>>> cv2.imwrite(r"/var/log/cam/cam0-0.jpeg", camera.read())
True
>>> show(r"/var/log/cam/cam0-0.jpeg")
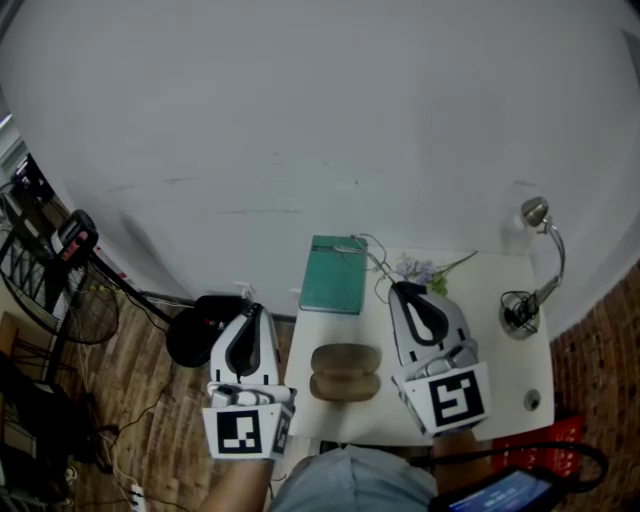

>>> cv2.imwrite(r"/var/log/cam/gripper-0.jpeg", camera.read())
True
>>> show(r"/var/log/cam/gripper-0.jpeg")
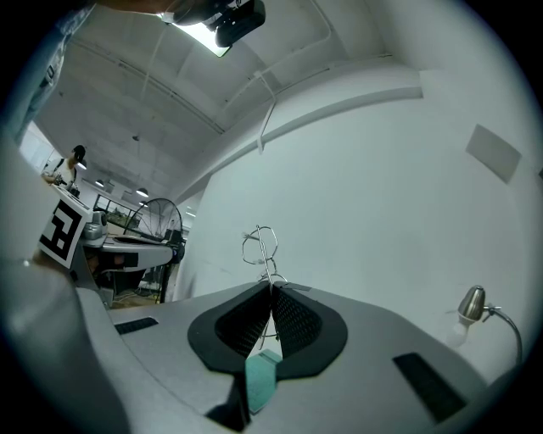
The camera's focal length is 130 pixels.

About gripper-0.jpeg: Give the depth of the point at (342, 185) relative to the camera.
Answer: 0.473 metres
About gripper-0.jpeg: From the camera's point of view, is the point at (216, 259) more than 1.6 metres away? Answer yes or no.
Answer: No
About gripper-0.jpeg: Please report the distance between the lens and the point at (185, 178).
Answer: 3.078 metres
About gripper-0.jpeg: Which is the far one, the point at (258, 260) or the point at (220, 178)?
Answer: The point at (220, 178)
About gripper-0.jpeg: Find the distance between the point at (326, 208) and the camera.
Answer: 0.482 metres
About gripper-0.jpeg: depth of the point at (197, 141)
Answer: 2.687 metres
